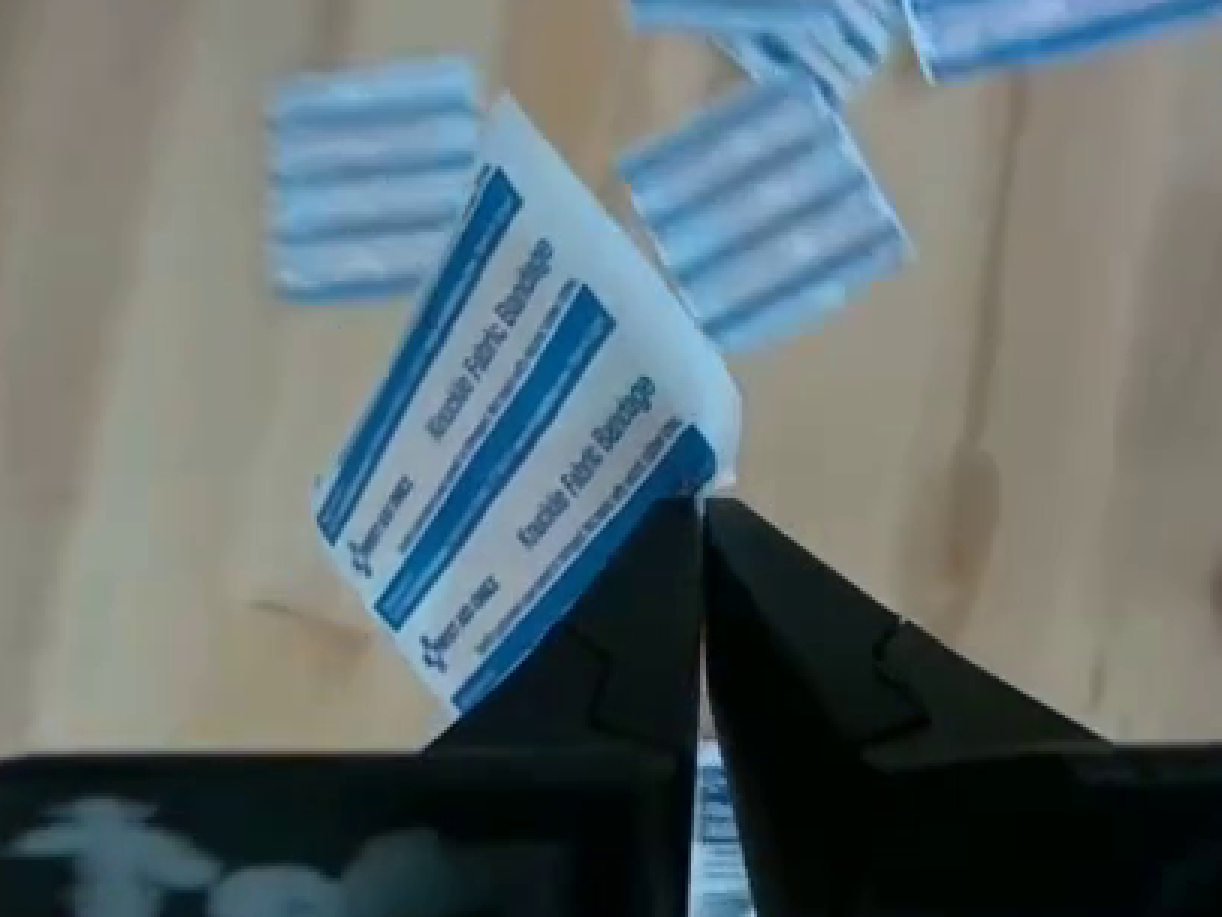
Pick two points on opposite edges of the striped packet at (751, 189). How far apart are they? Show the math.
Physical span ≈ 6.4 cm
Edge pixels: (706, 111), (823, 315)
Apparent span = √((823 - 706)² + (315 - 111)²) = 235 px
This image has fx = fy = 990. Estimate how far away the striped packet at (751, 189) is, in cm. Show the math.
Distance from the camera = focal length · physical span / apparent span = 990 · 6.4 / 235 = 27.0 cm
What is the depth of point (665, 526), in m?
0.096
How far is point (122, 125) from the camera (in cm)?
28.3
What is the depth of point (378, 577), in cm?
15.8
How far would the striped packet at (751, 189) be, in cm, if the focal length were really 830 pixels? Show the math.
Distance from the camera = focal length · physical span / apparent span = 830 · 6.4 / 235 = 22.6 cm
